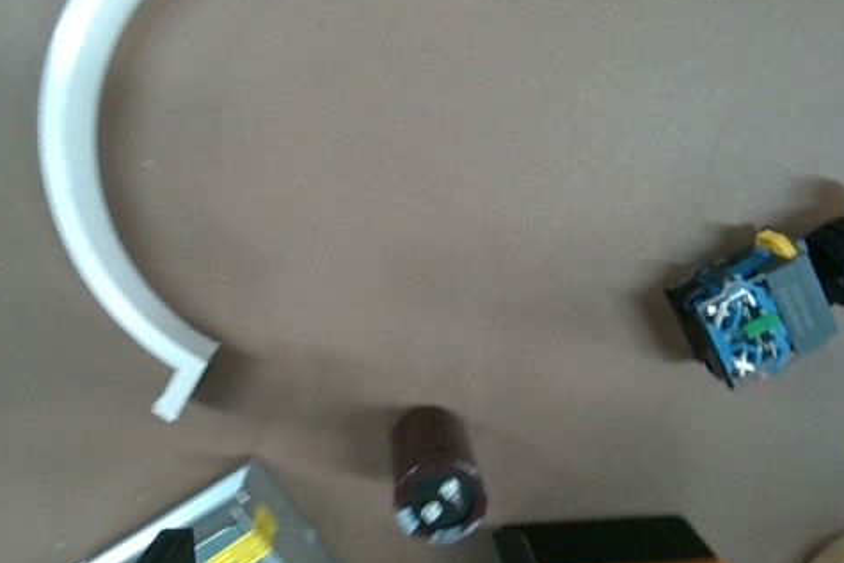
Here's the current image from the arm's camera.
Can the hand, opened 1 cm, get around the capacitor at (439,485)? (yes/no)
no
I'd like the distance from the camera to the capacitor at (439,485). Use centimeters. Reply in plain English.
It's about 20.7 cm away.
